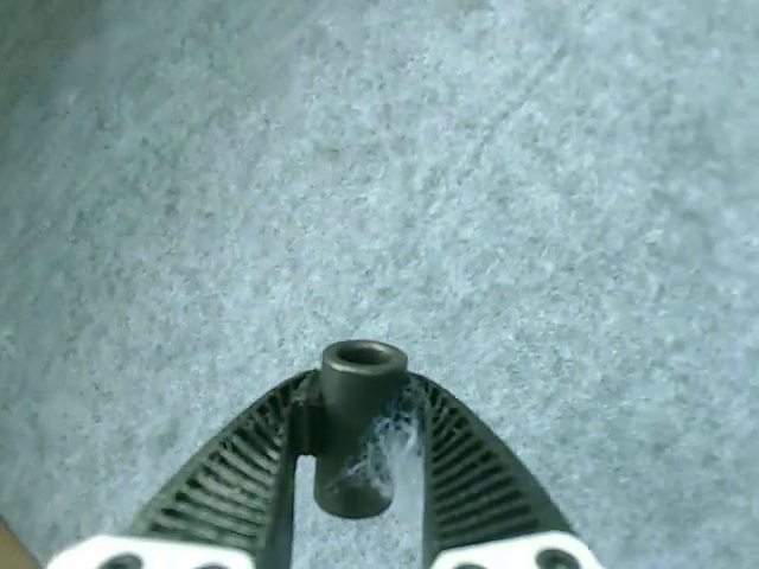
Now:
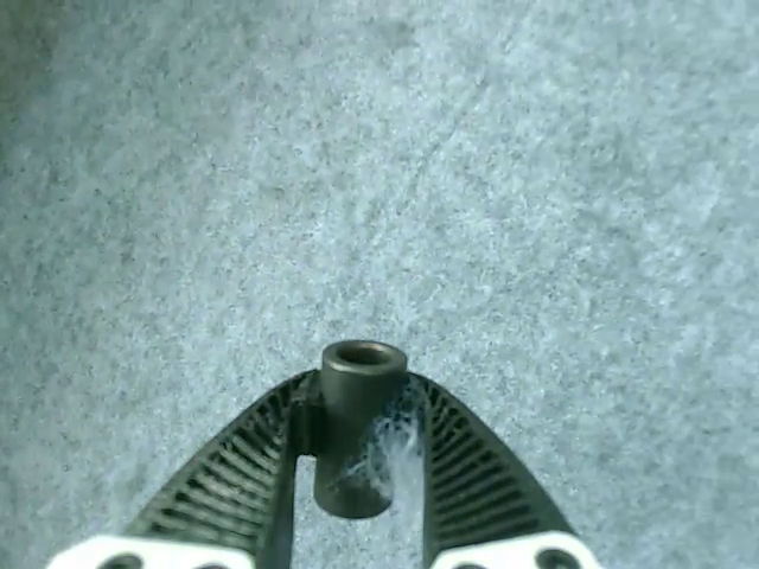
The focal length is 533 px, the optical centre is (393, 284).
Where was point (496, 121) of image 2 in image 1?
[571, 93]
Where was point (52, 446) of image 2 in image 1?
[84, 394]
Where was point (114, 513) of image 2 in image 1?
[143, 467]
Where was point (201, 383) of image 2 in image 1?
[240, 342]
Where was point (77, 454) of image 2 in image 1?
[108, 406]
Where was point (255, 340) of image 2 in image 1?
[299, 303]
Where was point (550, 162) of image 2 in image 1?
[626, 140]
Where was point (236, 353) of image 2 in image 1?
[279, 315]
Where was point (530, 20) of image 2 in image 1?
out of view
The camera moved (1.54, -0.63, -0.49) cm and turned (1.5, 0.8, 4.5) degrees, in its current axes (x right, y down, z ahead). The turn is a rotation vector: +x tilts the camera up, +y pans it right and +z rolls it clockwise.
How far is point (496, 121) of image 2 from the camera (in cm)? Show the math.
In image 1: (571, 93)
Lens distortion: small
Corrected for the turn = (571, 93) rotated by (-1.5, -0.8, -4.5) degrees = (546, 97)
Parallax in x = 546 − 496 = 50 px
Pixels from centre = 546 − 393 = 153 px
Depth = (focal length × move right − pixels from centre × move ahead) / parallax = (533 × 1.54 − 153 × (-0.49)) / 50 = (820.82 − (-74.97)) / 50 = 895.79 / 50 = 17.9 cm
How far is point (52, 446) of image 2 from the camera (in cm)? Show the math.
In image 1: (84, 394)
Lens distortion: small
Corrected for the turn = (84, 394) rotated by (-1.5, -0.8, -4.5) degrees = (82, 434)
Parallax in x = 82 − 52 = 30 px
Pixels from centre = 82 − 393 = -311 px
Depth = (focal length × move right − pixels from centre × move ahead) / parallax = (533 × 1.54 − (-311) × (-0.49)) / 30 = (820.82 − 152.39) / 30 = 668.43 / 30 = 22.3 cm
